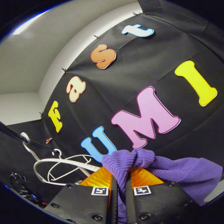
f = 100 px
Pixel x=160, y=122 — depth in mm?
Approximately 444 millimetres.
Figure out whether pixel x=147, y=123 or pixel x=106, y=137 is nearer the camera.
Pixel x=147, y=123.
Which one's further back, pixel x=67, y=143 or pixel x=171, y=75?
Pixel x=67, y=143.
I'd like the distance from the camera to pixel x=80, y=113. Report lengths in mm.
Approximately 737 millimetres.
Any idea how far pixel x=67, y=143 is from pixel x=147, y=123 in mm?
Approximately 760 millimetres.
What's the 3D distance pixel x=106, y=137 to pixel x=80, y=113 in mm?
Approximately 296 millimetres.
